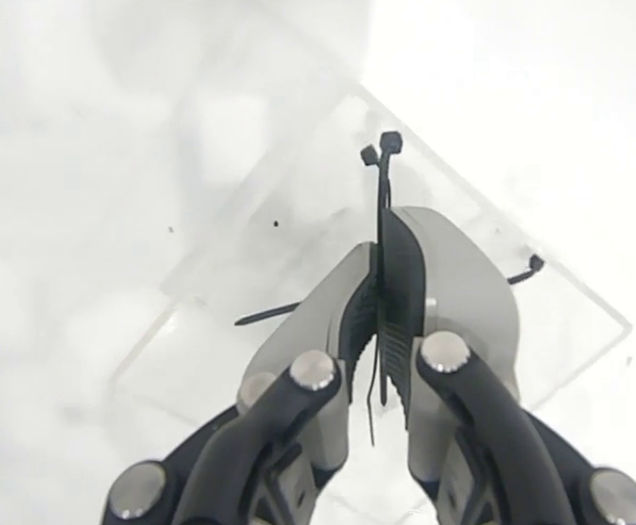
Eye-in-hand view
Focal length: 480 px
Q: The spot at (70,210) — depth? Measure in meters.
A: 0.149 m
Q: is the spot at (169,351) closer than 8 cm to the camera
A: no
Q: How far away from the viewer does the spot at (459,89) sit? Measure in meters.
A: 0.127 m
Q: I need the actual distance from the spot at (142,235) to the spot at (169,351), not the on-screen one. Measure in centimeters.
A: 4.3 cm
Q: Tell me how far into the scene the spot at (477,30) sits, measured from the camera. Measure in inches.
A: 4.7 in
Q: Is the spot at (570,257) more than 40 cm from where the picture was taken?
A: no
